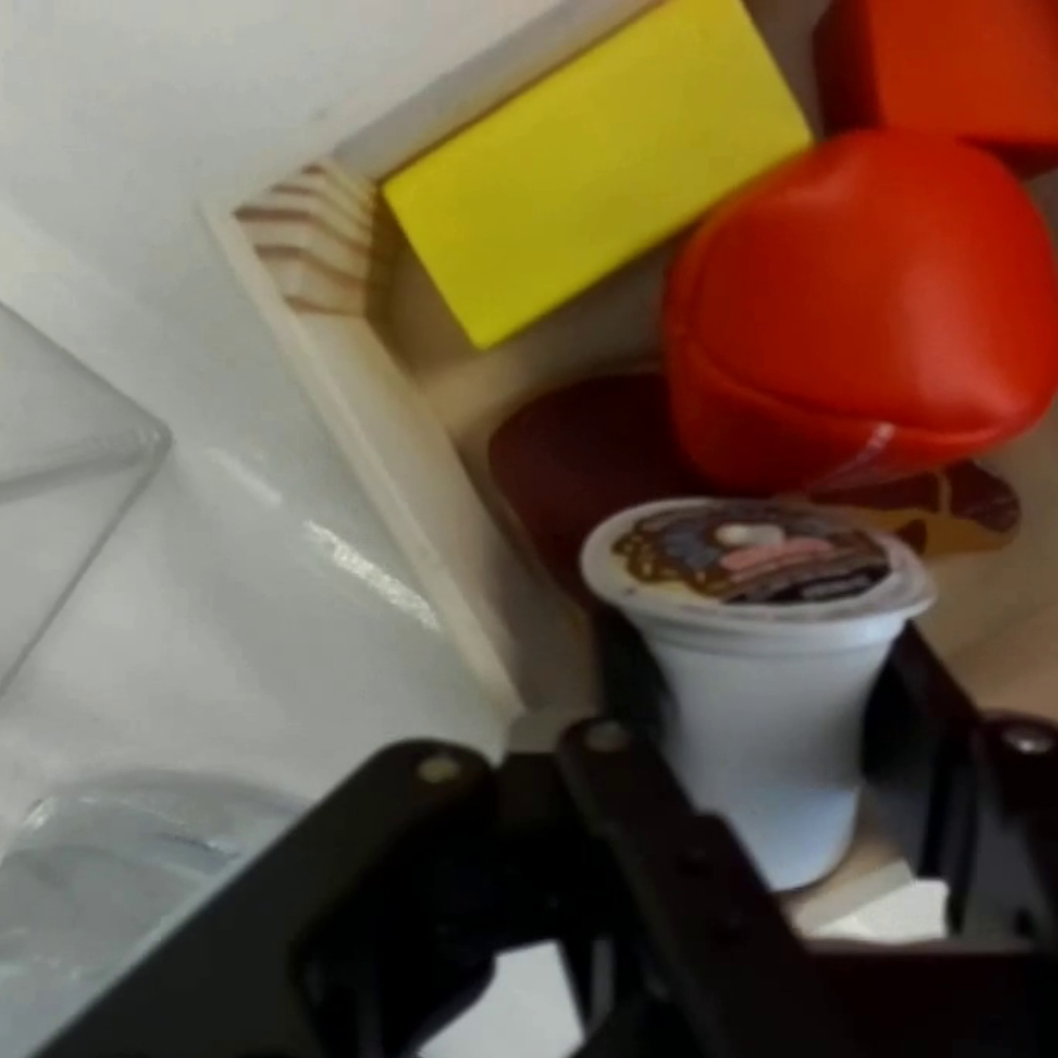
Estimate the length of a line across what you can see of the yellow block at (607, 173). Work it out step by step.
Real span ~ 2.9 cm
Opposite edges: (546, 78), (652, 244)
Span in the image = sqrt((652 - 546)**2 + (244 - 78)**2) = 197 px
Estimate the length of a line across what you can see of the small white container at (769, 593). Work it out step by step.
Real span ~ 3.7 cm
Opposite edges: (668, 719), (932, 597)
Span in the image = sqrt((932 - 668)**2 + (719 - 597)**2) = 291 px
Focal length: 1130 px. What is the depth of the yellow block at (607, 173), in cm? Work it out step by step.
Distance = focal length * real span / span in the image = 1130 * 2.9 / 197 = 16.6 cm
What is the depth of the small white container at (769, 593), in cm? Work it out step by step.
Distance = focal length * real span / span in the image = 1130 * 3.7 / 291 = 14.4 cm
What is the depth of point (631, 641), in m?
0.152
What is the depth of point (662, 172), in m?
0.169
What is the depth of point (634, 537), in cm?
16.0
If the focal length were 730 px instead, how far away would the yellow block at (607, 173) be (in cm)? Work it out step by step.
Distance = focal length * real span / span in the image = 730 * 2.9 / 197 = 10.7 cm
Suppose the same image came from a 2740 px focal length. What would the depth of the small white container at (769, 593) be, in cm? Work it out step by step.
Distance = focal length * real span / span in the image = 2740 * 3.7 / 291 = 34.8 cm
